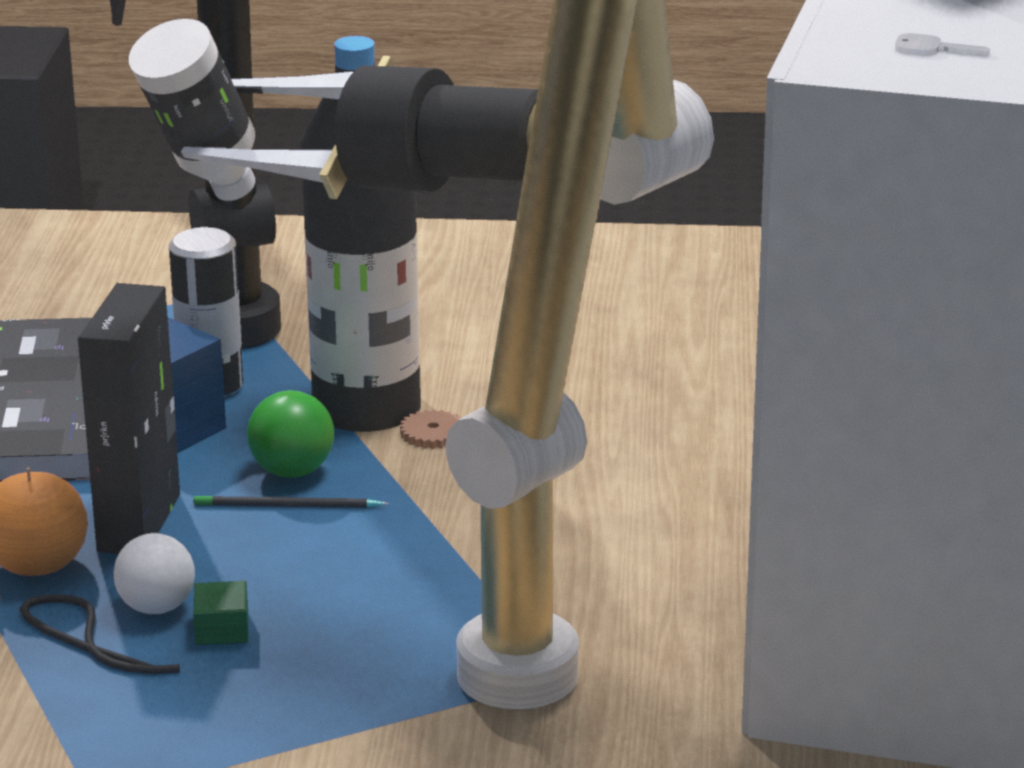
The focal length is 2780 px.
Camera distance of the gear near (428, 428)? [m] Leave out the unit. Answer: 2.20
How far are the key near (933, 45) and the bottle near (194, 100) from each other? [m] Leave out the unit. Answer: 0.51
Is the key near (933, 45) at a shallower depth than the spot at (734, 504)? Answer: yes
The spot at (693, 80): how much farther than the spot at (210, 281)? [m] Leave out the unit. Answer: 2.46
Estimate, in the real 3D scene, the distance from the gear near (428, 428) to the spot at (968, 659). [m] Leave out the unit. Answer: 0.58
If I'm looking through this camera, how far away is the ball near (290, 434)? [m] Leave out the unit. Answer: 2.10
